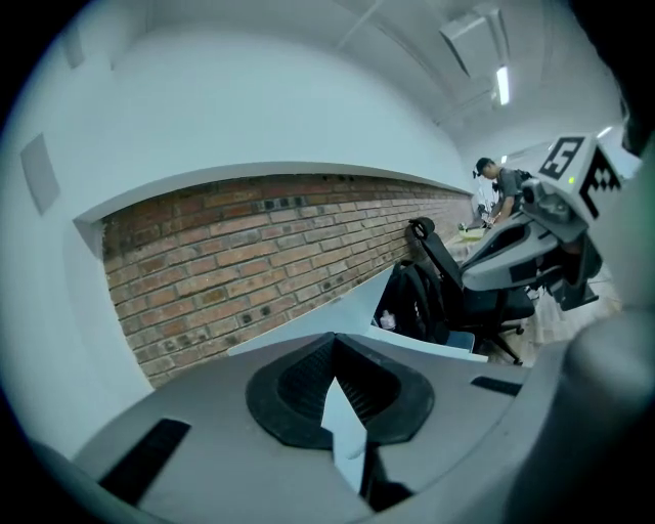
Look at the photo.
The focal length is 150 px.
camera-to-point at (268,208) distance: 59.8 centimetres
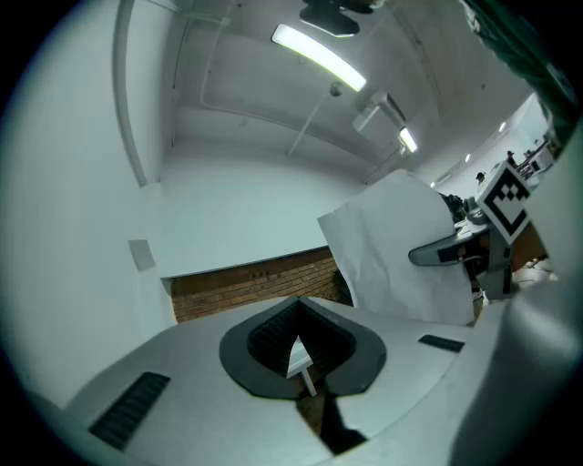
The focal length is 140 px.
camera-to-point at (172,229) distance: 91.4 centimetres
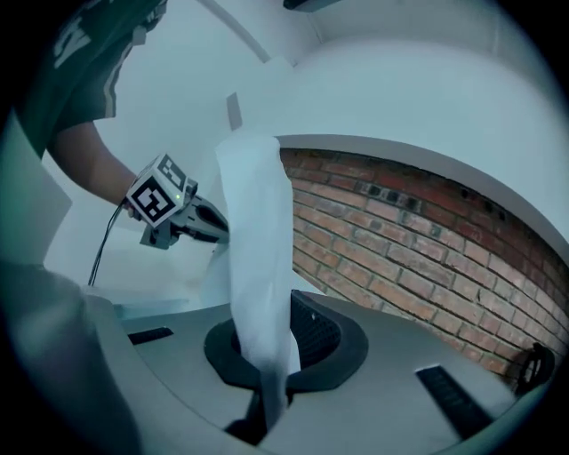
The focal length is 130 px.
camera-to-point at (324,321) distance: 6.7 centimetres
